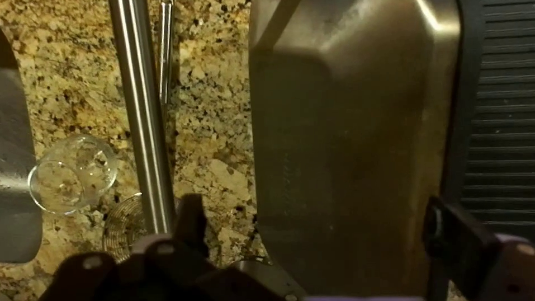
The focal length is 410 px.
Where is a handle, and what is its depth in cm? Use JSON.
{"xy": [141, 108], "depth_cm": 22.5}
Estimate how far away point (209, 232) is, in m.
0.59
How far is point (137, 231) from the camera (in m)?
0.60
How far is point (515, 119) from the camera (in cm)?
40.3
